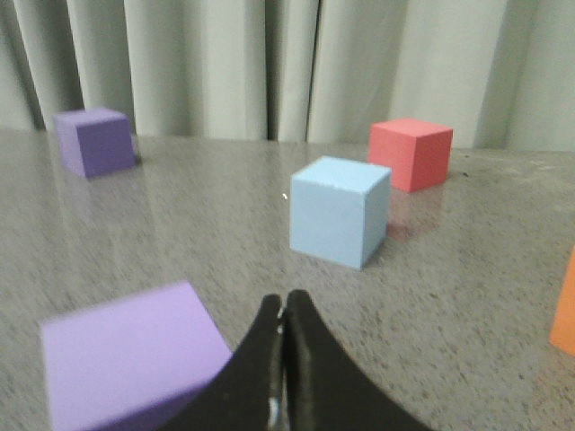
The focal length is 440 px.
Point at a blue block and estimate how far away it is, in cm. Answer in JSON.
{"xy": [340, 197], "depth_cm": 31.6}
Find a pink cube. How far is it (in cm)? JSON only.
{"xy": [410, 145], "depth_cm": 44.6}
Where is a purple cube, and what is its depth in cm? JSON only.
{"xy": [128, 359], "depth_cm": 16.1}
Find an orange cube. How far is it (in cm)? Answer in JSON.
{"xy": [561, 337], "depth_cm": 24.9}
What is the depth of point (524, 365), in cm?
23.9
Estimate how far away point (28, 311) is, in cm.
28.1
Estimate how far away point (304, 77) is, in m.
0.598
